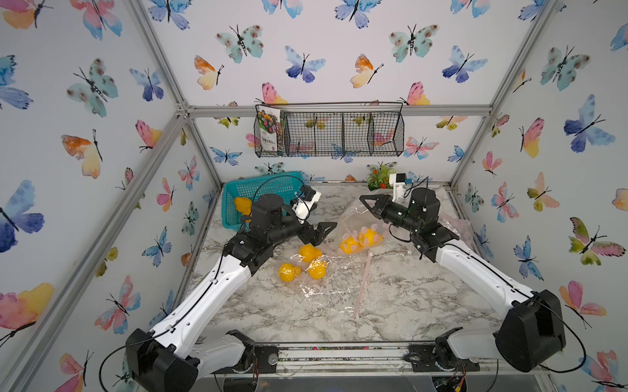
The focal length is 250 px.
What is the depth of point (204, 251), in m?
0.997
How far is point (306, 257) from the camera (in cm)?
90.3
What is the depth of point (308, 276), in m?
0.920
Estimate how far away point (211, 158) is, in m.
1.142
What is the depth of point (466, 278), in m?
0.518
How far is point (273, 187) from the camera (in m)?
1.158
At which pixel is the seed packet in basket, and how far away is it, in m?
(269, 124), 0.908 m
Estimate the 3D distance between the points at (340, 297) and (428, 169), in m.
0.741
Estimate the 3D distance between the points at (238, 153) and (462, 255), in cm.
98.5
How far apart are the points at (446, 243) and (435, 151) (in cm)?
69.1
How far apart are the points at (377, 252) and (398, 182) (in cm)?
38.6
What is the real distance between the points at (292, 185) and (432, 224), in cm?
70.7
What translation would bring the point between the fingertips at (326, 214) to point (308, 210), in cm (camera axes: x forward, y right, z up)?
1.5, -5.0, 1.0
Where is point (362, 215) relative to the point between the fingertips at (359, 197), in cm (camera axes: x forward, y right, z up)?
1.9, 1.2, -5.6
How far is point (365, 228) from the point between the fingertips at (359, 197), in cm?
11.9
